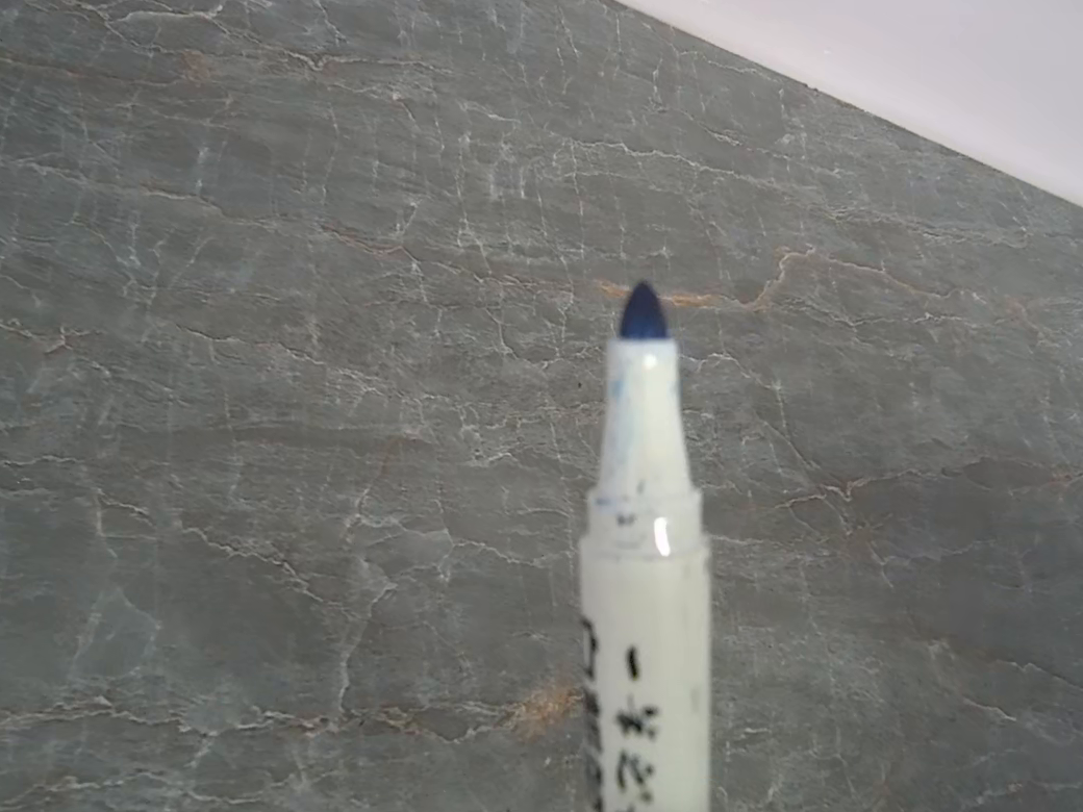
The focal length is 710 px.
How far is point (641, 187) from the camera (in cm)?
33.8
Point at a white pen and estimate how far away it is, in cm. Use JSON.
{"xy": [648, 586], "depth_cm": 6.5}
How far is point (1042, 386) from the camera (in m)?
0.36
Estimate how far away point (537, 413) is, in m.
0.27
